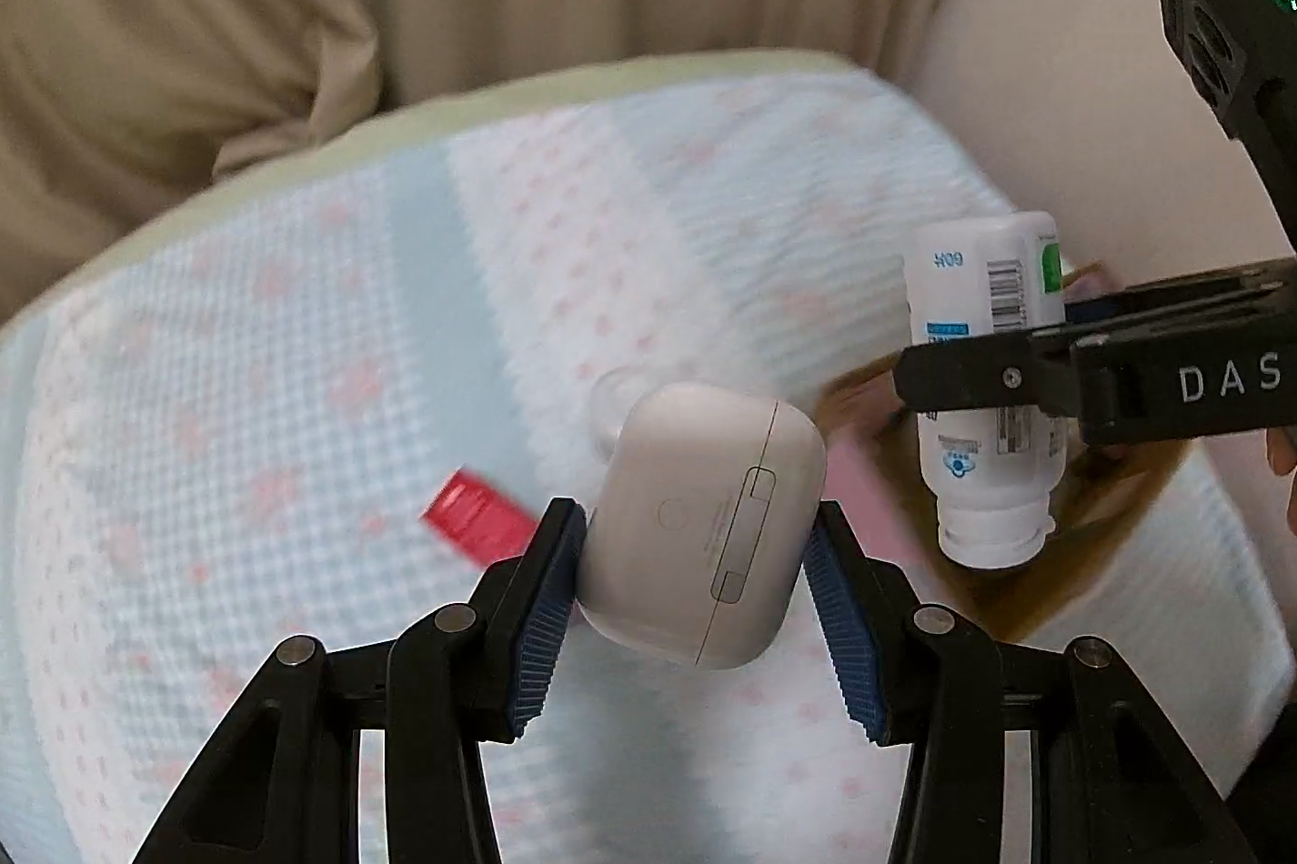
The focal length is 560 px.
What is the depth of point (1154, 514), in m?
0.345
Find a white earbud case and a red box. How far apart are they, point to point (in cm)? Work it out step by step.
White earbud case: pixel (705, 519), depth ≈ 10.3 cm
Red box: pixel (477, 519), depth ≈ 27.3 cm
Difference in the image plane ≈ 12.4 cm
Depth difference = 27.3 − 10.3 = 17.0 cm
Distance = √(difference in the image plane² + depth difference²) = √(12.4² + 17.0²) = 21.0 cm
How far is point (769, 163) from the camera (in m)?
0.516
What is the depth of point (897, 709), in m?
0.063
